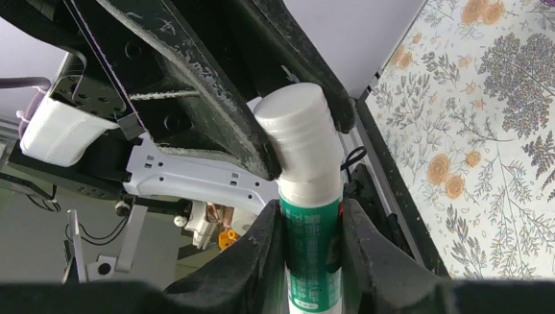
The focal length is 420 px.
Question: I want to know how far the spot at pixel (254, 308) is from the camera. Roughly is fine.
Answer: 0.08 m

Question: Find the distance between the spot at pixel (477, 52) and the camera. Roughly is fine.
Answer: 0.49 m

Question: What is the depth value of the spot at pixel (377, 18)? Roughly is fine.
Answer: 0.74 m

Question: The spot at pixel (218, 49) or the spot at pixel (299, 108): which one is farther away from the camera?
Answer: the spot at pixel (218, 49)

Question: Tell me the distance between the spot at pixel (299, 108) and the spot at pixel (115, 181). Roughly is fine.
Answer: 0.45 m

